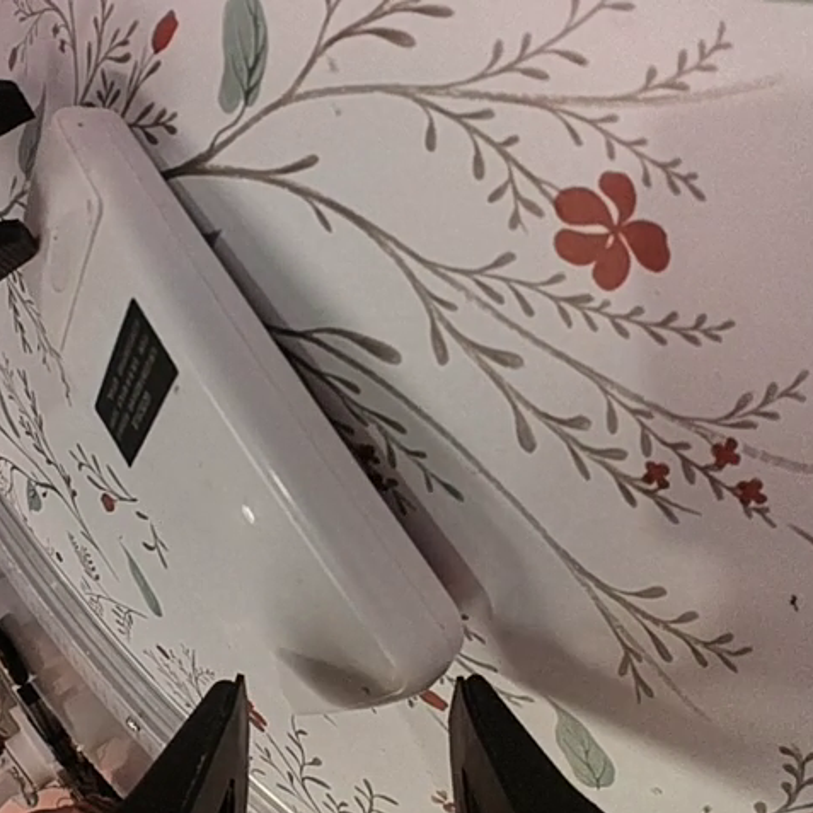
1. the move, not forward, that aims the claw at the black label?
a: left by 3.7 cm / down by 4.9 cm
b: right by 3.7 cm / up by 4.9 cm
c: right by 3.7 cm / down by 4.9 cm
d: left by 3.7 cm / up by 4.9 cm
d
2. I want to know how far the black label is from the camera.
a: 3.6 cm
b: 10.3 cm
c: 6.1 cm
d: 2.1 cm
b
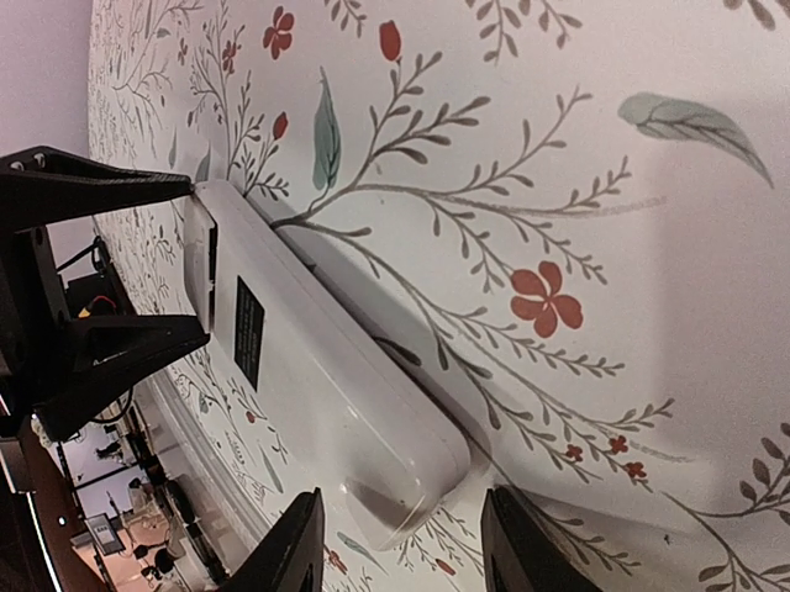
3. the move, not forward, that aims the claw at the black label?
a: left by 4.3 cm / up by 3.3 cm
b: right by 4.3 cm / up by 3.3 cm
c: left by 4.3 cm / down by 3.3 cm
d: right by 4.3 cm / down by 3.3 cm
a
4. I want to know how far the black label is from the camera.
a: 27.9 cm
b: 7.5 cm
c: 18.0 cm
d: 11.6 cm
d
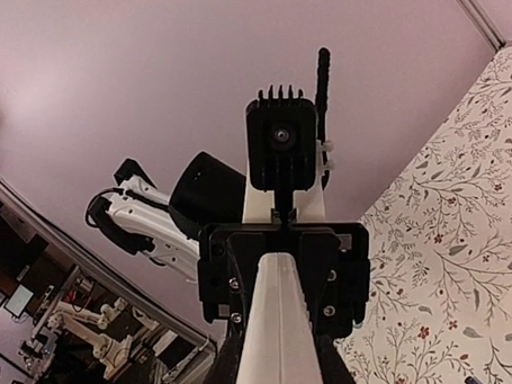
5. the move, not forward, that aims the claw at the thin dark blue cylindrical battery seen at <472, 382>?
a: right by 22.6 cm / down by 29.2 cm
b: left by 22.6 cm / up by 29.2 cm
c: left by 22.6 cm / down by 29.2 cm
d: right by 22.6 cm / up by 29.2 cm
a
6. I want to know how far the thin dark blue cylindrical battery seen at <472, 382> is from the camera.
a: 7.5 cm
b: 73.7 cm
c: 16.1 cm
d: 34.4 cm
d
